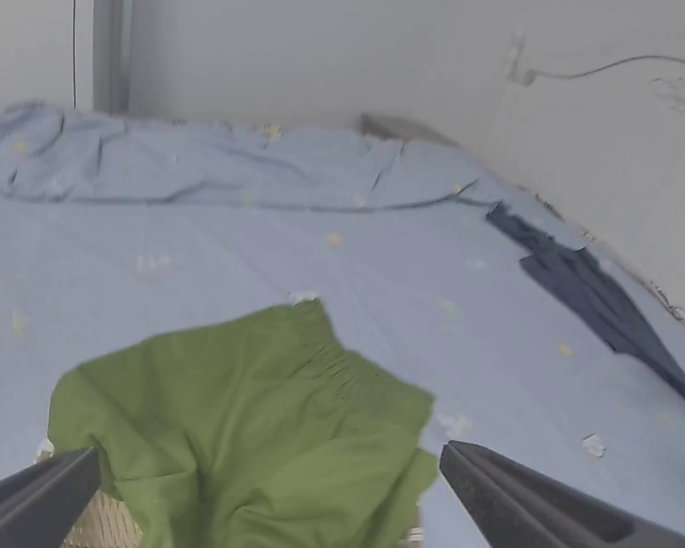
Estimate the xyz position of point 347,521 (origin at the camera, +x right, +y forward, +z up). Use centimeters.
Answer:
(0.9, 21.8, -16.1)

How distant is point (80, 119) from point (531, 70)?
1.58 metres

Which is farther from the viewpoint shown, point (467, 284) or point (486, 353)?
point (467, 284)

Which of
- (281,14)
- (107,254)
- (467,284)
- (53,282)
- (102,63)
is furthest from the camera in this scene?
(281,14)

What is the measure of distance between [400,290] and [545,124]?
1149 mm

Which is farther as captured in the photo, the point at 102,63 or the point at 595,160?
the point at 595,160

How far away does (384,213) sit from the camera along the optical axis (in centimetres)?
84.3

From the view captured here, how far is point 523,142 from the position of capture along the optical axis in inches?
55.35

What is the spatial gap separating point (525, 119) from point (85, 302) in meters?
1.59

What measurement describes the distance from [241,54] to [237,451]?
164.4cm

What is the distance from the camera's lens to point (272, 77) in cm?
155.4

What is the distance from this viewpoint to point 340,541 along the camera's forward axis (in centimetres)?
21.6

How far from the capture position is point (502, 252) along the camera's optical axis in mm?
864

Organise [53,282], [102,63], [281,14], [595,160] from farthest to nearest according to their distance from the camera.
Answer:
1. [281,14]
2. [595,160]
3. [102,63]
4. [53,282]

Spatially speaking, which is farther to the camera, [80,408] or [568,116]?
[568,116]

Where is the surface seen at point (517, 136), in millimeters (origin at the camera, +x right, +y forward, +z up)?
(726, 1426, 548)

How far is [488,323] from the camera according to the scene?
607mm

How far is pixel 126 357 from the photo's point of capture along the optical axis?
24.8 centimetres

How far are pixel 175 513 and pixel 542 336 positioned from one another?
63.6cm

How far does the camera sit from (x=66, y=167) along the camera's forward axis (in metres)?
0.56

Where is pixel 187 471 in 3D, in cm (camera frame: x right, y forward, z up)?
(-9.2, 19.9, -12.4)

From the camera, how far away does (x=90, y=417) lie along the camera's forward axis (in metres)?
0.18

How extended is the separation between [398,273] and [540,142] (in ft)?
3.58
